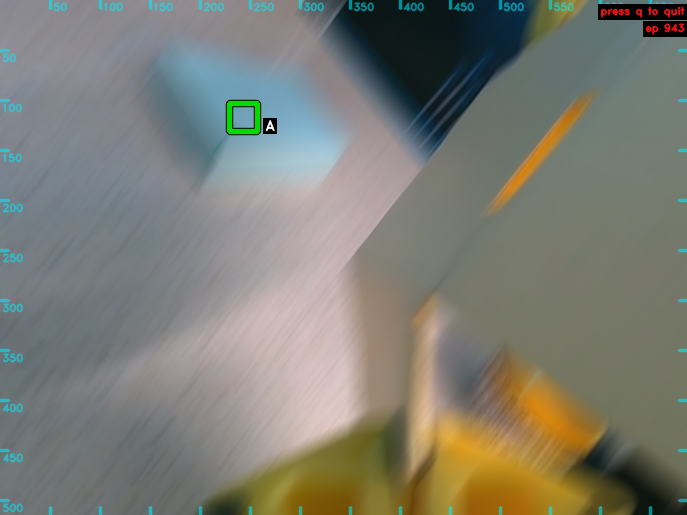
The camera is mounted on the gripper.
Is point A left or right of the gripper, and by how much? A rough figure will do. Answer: 14 cm to the left
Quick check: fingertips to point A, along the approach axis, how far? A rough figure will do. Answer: about 36 cm
